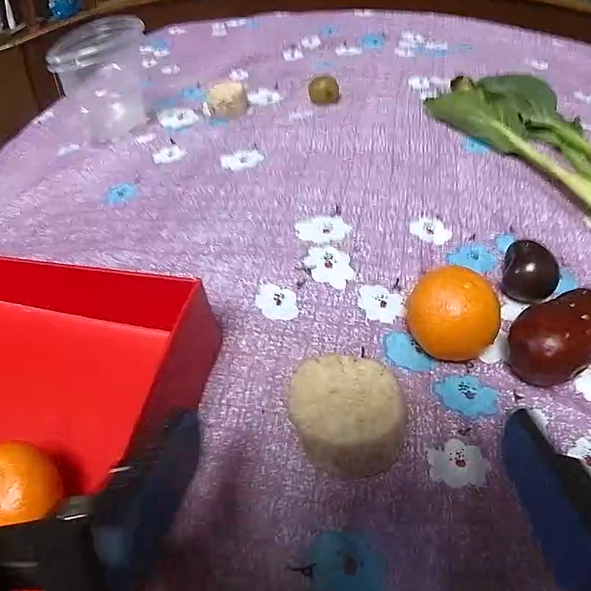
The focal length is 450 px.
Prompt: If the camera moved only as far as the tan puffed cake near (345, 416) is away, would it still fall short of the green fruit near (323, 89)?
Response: yes

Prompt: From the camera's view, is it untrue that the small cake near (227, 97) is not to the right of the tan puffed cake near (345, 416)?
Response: no

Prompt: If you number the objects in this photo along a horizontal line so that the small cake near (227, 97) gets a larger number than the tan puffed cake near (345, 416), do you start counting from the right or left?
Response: right

